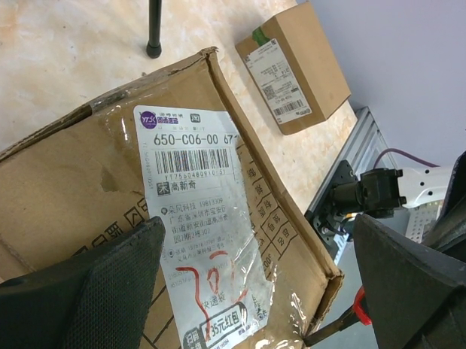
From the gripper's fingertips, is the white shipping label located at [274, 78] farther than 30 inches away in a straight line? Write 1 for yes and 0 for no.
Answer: 0
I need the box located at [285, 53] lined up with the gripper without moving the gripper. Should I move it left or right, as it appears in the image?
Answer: left
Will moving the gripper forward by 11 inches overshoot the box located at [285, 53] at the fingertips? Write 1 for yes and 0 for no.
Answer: 0
